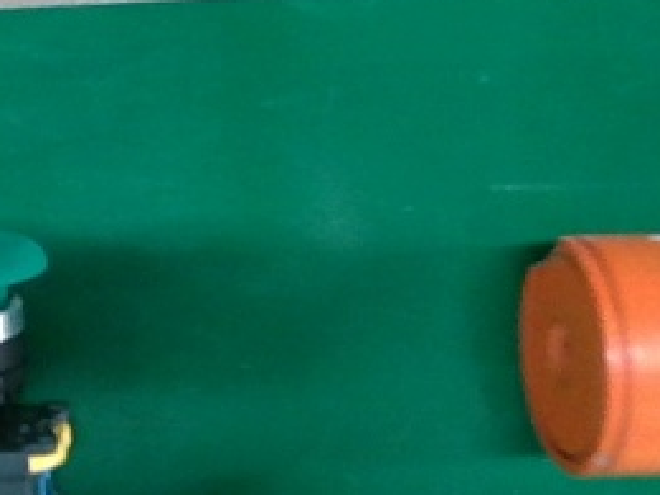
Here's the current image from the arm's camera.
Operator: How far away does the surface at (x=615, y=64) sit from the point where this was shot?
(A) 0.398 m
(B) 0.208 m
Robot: (B)
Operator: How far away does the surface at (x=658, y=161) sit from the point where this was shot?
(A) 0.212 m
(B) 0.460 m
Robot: (A)
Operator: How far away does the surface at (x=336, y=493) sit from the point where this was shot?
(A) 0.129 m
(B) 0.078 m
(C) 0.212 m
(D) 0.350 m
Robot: (C)
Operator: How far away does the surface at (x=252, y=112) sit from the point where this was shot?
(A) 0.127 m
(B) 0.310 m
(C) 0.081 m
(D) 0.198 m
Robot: (D)
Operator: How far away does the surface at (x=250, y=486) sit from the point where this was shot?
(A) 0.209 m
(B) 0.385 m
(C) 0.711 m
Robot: (A)
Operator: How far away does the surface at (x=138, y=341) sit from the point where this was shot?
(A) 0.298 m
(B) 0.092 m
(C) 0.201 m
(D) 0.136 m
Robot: (C)
